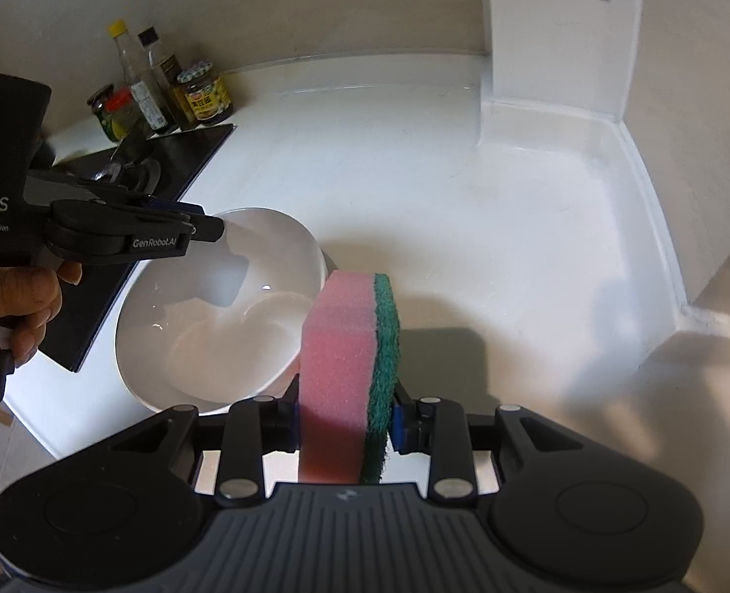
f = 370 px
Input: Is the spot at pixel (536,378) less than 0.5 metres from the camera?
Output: Yes
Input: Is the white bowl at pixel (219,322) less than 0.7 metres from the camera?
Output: Yes
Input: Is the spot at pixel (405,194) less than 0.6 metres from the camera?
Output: Yes
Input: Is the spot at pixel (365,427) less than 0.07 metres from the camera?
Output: No
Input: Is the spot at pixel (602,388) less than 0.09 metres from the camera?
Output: No
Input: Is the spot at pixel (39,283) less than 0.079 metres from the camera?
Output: No
